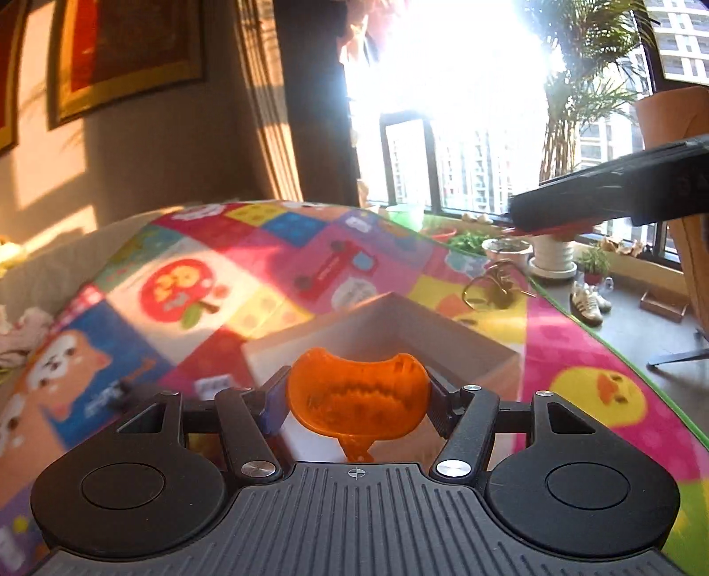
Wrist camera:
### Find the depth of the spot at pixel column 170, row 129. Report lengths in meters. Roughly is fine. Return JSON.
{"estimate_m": 1.1}

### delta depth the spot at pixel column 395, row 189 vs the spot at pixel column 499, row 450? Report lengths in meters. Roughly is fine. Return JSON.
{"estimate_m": 3.2}

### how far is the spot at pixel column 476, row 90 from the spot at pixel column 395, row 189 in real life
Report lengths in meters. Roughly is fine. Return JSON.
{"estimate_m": 1.5}

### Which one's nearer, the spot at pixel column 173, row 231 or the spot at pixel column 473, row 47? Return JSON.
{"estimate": "spot at pixel column 173, row 231"}

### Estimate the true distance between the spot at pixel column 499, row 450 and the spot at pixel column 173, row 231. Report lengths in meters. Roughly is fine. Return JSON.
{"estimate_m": 0.6}

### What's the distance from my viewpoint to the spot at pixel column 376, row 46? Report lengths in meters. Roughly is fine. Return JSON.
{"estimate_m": 2.3}

